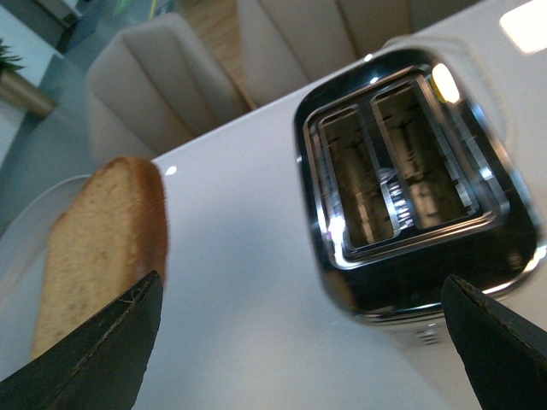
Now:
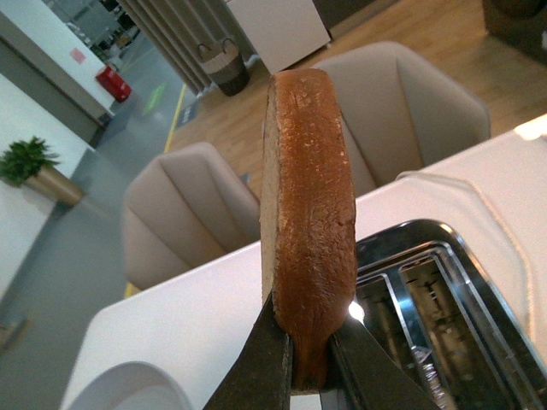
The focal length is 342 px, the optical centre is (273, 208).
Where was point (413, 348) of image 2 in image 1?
[379, 171]
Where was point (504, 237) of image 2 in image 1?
[491, 100]
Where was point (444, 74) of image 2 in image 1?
out of view
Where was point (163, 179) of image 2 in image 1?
[128, 59]
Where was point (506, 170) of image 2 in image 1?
[505, 30]
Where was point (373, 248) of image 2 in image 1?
[346, 83]
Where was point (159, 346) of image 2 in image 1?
hidden
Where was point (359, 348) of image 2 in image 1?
on the gripper
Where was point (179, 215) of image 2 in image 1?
[148, 103]
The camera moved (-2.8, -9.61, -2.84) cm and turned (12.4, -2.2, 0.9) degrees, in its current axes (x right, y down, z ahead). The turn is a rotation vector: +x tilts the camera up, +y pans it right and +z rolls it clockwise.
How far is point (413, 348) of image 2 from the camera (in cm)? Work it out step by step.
In image 1: (379, 171)
Lens distortion: small
Corrected for the turn = (379, 171) rotated by (-12.4, 2.2, -0.9) degrees = (394, 244)
Disparity in y = 244 - 348 = -104 px
Pixels from centre = 244 - 208 = 36 px
Depth = (focal length × move down - pixels from centre × move ahead) / disparity = (342 × (-9.61) - 36 × (-2.84)) / (-104) = (-3286.62 - (-102.24)) / (-104) = -3184.38 / (-104) = 30.6 cm
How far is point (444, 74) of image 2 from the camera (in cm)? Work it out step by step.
In image 1: out of view, so can't triangulate
Depth by eye ≈ 69.4 cm
